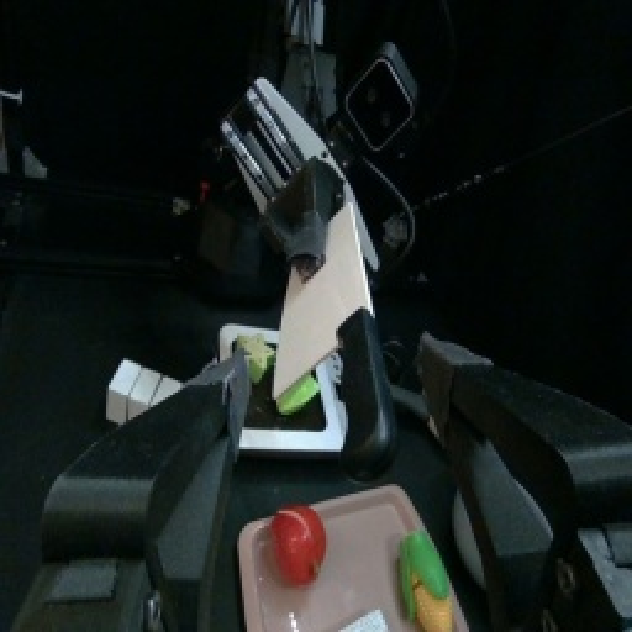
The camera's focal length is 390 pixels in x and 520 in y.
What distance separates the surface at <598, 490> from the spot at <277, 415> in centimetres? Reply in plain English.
The distance is about 36.7 cm.
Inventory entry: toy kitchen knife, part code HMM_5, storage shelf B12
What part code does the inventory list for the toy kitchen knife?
HMM_5
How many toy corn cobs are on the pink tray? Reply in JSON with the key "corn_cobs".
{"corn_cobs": 1}
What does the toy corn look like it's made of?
Plastic
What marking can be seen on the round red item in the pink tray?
A pale curved line
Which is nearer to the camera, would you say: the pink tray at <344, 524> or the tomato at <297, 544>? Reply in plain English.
The tomato, by the look of it.
